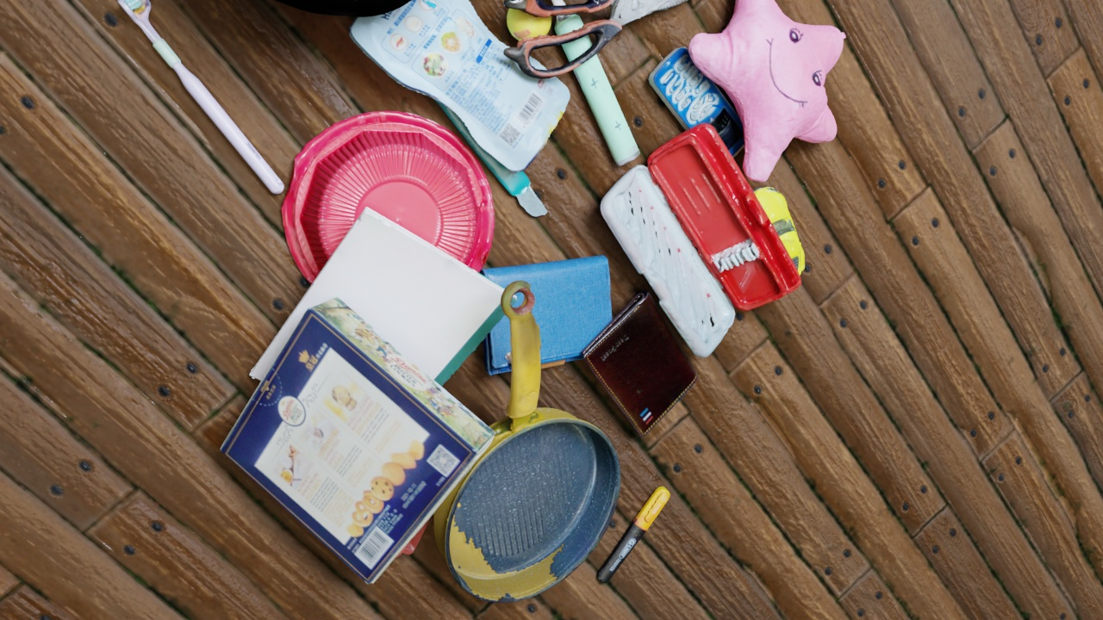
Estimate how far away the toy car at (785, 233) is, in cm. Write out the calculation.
Edge pixels: (758, 188), (804, 270)
Real span ≈ 9.9 cm
Span in pixels = √((804 - 758)² + (270 - 188)²) = 94 px
Focal length ≈ 790 px
Distance = focal length · real span / span in pixels = 790 · 9.9 / 94 = 83.2 cm
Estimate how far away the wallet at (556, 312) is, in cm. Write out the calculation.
Edge pixels: (483, 273), (610, 273)
Real span ≈ 12.4 cm
Span in pixels = 610 - 483 = 127 px
Distance = focal length · real span / span in pixels = 790 · 12.4 / 127 = 77.1 cm
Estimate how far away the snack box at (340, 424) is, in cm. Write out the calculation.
Edge pixels: (269, 369), (434, 511)
Real span ≈ 18.5 cm
Span in pixels = √((434 - 269)² + (511 - 369)²) = 218 px
Distance = focal length · real span / span in pixels = 790 · 18.5 / 218 = 67.0 cm
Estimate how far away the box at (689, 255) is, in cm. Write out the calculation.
Edge pixels: (658, 147), (763, 305)
Real span ≈ 18.9 cm
Span in pixels = √((763 - 658)² + (305 - 147)²) = 190 px
Distance = focal length · real span / span in pixels = 790 · 18.9 / 190 = 78.6 cm
